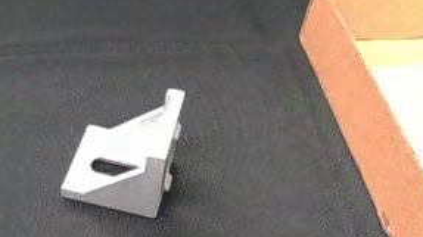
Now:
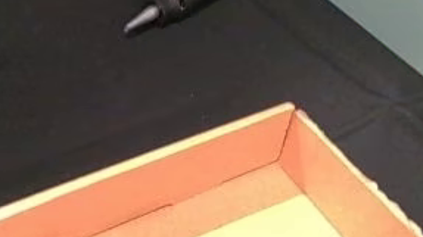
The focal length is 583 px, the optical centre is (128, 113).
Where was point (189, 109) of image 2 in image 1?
out of view
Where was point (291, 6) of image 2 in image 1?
out of view
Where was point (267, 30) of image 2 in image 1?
out of view
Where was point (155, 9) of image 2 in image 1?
out of view
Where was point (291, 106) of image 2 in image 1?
out of view
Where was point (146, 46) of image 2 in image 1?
out of view
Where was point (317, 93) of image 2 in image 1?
out of view
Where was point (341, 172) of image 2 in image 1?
out of view
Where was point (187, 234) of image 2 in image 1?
out of view
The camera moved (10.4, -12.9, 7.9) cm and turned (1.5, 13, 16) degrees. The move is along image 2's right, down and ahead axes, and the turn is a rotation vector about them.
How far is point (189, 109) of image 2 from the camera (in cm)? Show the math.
Same point in image 1: out of view, so can't triangulate
Estimated depth ~ 33.9 cm
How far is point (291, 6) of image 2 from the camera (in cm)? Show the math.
Same point in image 1: out of view, so can't triangulate
Estimated depth ~ 41.5 cm
